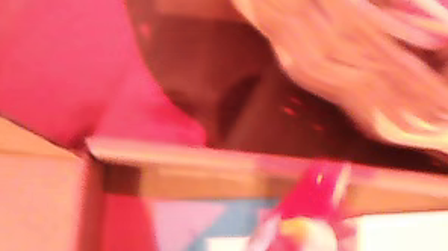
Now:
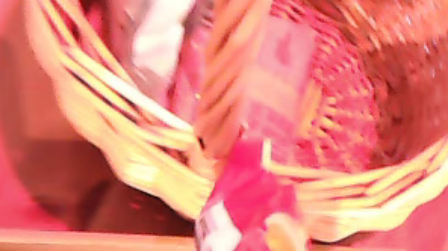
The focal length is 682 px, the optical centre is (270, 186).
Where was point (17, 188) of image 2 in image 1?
[145, 78]
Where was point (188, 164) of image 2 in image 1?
[444, 71]
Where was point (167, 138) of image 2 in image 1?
[416, 30]
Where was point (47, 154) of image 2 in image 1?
[183, 36]
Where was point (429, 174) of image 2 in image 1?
out of view
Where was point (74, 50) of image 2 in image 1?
out of view
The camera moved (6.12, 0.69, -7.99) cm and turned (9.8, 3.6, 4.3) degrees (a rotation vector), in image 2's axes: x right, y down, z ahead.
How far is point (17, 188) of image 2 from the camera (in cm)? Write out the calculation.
Same point in image 1: (145, 78)
Lens distortion: small
Without the rotation = (145, 78) rotated by (-9.8, -3.6, -4.3) degrees = (98, 206)
Disparity in x = 98 - 17 = 81 px
Pixels from centre = 98 - 270 = -172 px
Depth = (focal length · move right - pixels from centre · move ahead) / disparity = (682 · 6.12 - (-172) · (-7.99)) / 81 = (4173.84 - 1374.28) / 81 = 2799.56 / 81 = 34.6 cm
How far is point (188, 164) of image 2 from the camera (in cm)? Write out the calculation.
Same point in image 1: (444, 71)
Lens distortion: small
Without the rotation = (444, 71) rotated by (-9.8, -3.6, -4.3) degrees = (392, 179)
Disparity in x = 392 - 188 = 204 px
Pixels from centre = 392 - 270 = 122 px
Depth = (focal length · move right - pixels from centre · move ahead) / disparity = (682 · 6.12 - 122 · (-7.99)) / 204 = (4173.84 - (-974.78)) / 204 = 5148.62 / 204 = 25.2 cm
